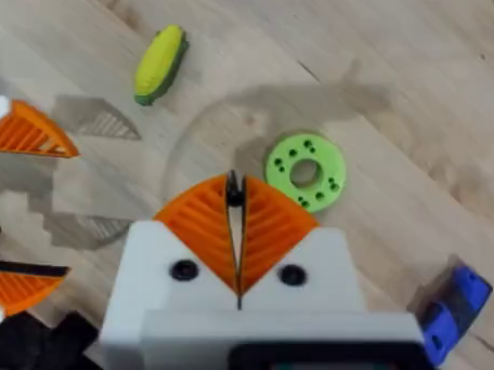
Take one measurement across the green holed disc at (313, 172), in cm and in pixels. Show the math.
Physical size: about 9.0 cm
Edges: (276, 146), (340, 191)
Size in the image = sqrt((340 - 276)^2 + (191 - 146)^2) = 78 px
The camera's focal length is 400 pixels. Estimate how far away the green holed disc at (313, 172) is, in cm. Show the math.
Depth = focal length * physical size / size in the image = 400 * 9.0 / 78 = 46.2 cm
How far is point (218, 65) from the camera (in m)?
0.45
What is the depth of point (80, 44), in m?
0.45
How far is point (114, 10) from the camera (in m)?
0.44
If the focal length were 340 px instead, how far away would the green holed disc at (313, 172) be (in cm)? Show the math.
Depth = focal length * physical size / size in the image = 340 * 9.0 / 78 = 39.2 cm
